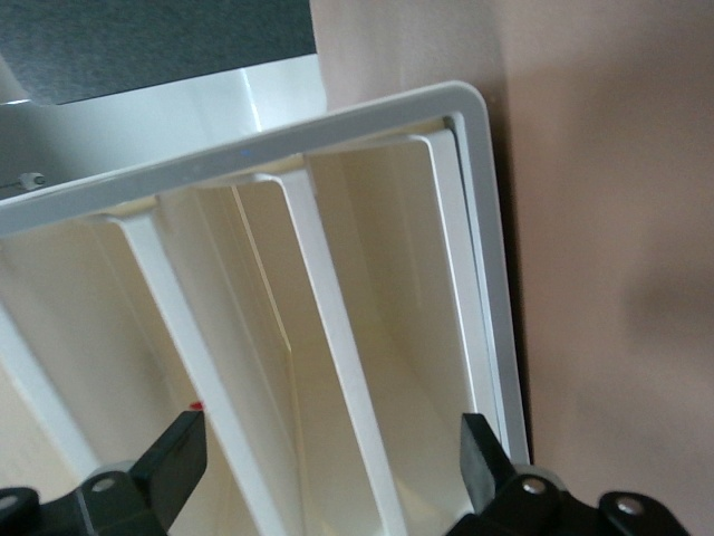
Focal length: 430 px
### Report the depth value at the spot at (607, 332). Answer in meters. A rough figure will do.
0.16m

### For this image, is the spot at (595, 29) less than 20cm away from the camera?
yes

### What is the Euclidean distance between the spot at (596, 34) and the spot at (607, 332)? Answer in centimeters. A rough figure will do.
10cm

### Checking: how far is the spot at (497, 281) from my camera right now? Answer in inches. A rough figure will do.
8in

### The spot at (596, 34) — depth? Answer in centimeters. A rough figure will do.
13cm

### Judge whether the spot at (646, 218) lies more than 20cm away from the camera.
no

